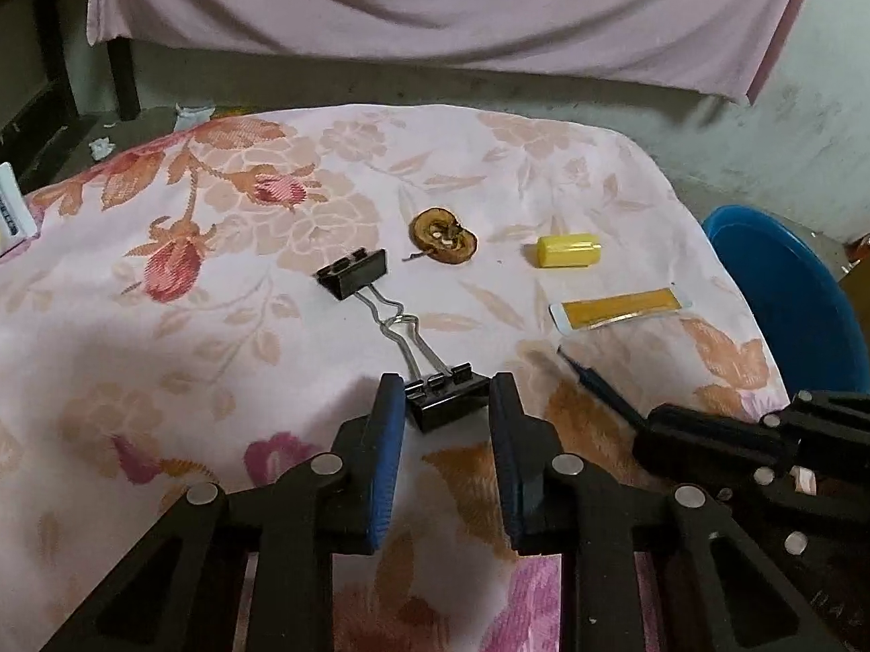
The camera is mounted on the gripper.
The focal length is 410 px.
Copying the photo's arrangement of the yellow sachet located at <618, 307> and the black binder clip onto a shelf, which side would the black binder clip occupy, left or right?

left

To bring the black binder clip horizontally closer to the yellow sachet located at <618, 307>, is moving it leftward in the image the wrong way?

yes

Would turning the camera right reduce the error in centring the floral cloth located at <170, 366>?

no

To make the yellow sachet located at <618, 307> as far from the camera as the black binder clip, which way would the yellow sachet located at <618, 307> need to move, toward the camera or away from the camera?

toward the camera

